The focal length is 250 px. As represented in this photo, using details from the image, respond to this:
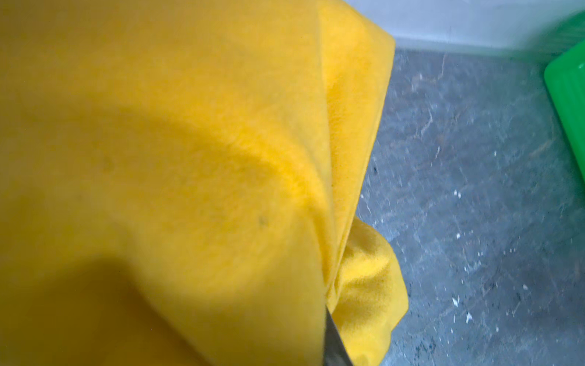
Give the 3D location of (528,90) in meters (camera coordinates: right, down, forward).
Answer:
(0.415, -0.154, 0.447)

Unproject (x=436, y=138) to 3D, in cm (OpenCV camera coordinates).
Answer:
(20.4, -6.1, 36.0)

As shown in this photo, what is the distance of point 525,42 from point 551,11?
0.069m

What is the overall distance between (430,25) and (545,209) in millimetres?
319

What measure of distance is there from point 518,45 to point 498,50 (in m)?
0.058

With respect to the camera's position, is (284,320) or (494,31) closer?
(284,320)

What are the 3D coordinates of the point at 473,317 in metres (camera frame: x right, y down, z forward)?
(0.221, 0.153, 0.331)

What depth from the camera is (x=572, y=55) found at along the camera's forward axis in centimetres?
41.5

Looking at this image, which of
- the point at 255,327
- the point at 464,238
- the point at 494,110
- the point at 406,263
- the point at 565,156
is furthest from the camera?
the point at 565,156

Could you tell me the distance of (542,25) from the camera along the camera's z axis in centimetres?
42.0

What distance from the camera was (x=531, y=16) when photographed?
1.290ft

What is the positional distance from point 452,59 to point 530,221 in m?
0.257

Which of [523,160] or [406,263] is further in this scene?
[523,160]

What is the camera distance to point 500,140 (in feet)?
1.316

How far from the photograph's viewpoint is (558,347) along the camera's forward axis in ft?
1.208

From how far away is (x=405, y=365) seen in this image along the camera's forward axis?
0.957 feet

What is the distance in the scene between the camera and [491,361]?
329 mm

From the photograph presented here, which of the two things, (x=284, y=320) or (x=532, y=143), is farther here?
(x=532, y=143)

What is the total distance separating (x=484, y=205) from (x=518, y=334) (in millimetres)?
154

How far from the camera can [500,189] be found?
0.383 meters

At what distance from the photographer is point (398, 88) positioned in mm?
351

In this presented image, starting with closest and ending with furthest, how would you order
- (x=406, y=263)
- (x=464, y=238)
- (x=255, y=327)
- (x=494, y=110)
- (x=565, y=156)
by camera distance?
(x=255, y=327) < (x=406, y=263) < (x=464, y=238) < (x=494, y=110) < (x=565, y=156)
